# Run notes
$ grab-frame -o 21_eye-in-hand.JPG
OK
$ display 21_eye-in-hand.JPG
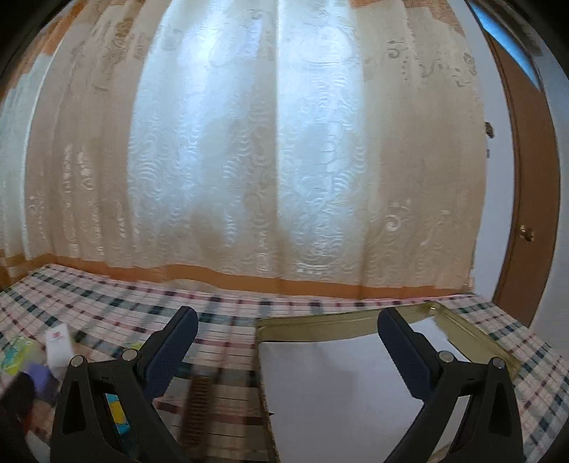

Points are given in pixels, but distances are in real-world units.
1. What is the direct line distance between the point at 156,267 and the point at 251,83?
Approximately 0.361 m.
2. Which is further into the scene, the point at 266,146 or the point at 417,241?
The point at 417,241.
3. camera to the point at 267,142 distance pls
Approximately 0.296 m.
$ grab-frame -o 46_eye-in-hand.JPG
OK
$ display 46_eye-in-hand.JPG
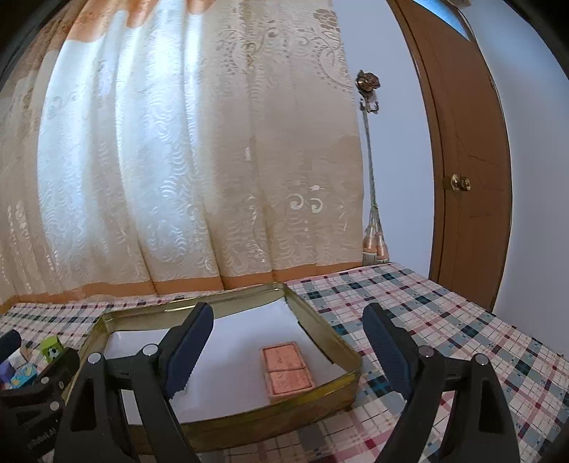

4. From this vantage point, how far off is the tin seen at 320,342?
Approximately 0.237 m.
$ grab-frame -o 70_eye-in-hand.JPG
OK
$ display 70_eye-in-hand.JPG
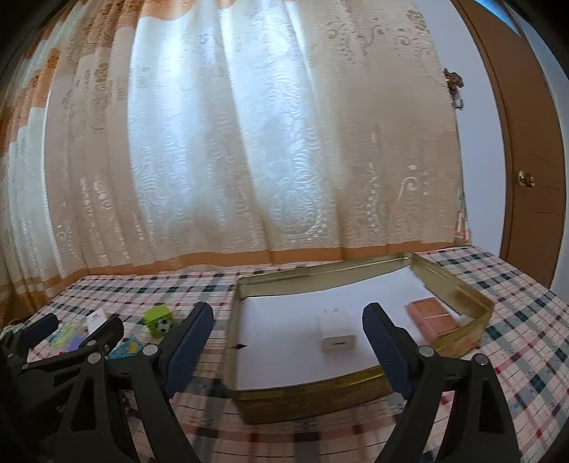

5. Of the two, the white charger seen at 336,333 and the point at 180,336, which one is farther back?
The white charger seen at 336,333.
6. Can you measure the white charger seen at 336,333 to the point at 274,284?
Approximately 0.132 m.
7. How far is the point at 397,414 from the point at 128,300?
Approximately 0.472 m.
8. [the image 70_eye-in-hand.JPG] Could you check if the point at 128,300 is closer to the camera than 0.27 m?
No.
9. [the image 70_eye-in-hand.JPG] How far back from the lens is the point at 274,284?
Approximately 0.318 m.
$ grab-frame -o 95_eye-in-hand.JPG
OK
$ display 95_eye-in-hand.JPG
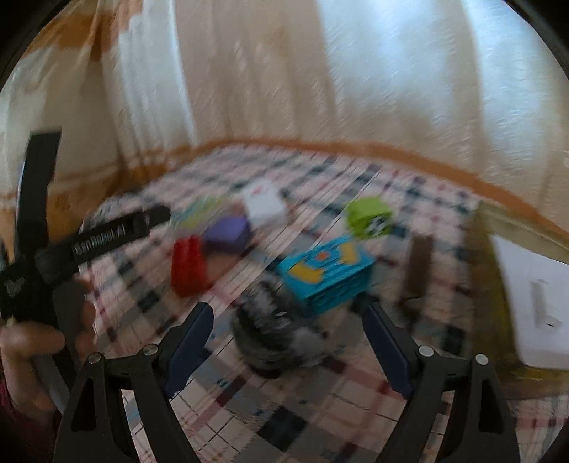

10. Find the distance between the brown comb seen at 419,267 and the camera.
Approximately 0.163 m.
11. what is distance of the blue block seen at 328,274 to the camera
Approximately 0.151 m.
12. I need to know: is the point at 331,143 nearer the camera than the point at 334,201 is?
No.
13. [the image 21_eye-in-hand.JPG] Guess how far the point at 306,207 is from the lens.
Approximately 0.341 m.
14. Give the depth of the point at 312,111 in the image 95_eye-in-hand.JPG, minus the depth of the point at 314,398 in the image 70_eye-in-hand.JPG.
0.243 m.
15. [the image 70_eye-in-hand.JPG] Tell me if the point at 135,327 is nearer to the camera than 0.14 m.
No.
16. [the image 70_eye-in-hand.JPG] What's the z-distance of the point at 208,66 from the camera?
Approximately 0.305 m.
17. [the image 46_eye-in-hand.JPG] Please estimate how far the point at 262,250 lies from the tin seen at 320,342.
Approximately 0.221 m.
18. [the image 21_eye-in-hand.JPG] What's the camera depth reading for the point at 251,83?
Approximately 0.268 m.
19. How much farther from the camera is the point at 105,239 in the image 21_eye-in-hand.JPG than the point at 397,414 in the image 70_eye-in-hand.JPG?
0.200 m.
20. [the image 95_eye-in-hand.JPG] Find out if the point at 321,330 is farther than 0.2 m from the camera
No.
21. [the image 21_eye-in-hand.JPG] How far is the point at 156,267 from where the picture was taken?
Approximately 0.358 m.
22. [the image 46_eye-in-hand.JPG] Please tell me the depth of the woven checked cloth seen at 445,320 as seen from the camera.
Approximately 0.247 m.
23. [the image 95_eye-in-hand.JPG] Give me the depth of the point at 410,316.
Approximately 0.146 m.
